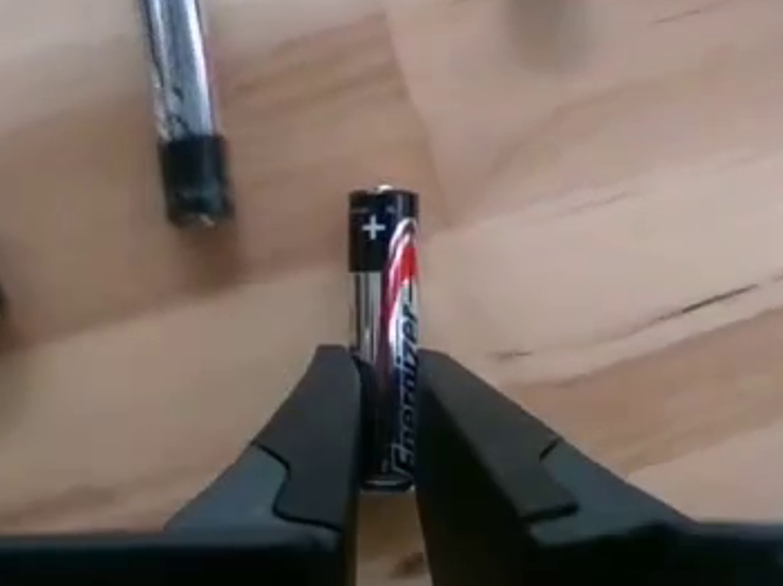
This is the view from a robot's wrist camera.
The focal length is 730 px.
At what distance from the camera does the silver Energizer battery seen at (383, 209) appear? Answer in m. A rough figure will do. Roughly 0.10 m from the viewpoint.
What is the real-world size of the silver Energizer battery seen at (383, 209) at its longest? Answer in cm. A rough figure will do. I'd guess 4 cm.
